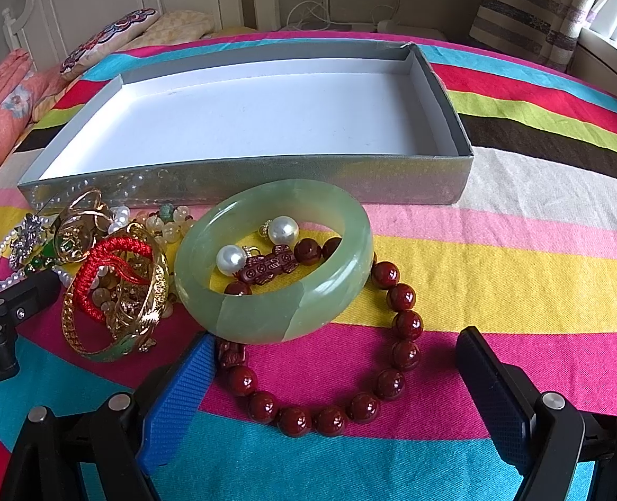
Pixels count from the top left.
<question>Give me the range from the camera to the surface at (465, 298). Reply in plain English.</question>
<answer>Roughly 4.8 inches from the viewpoint.</answer>
<question>How far do you reckon the surface at (394, 477) is from the surface at (569, 163)? Reply in plain English.</question>
<answer>Close to 8.8 inches.</answer>
<question>Which of these two is further from the camera: the surface at (313, 100), the surface at (434, 444)? Reply in plain English.</question>
<answer>The surface at (313, 100) is farther.</answer>
<question>Estimate the distance from the camera to the surface at (384, 235). Reply in plain English.</question>
<answer>About 5.7 inches.</answer>
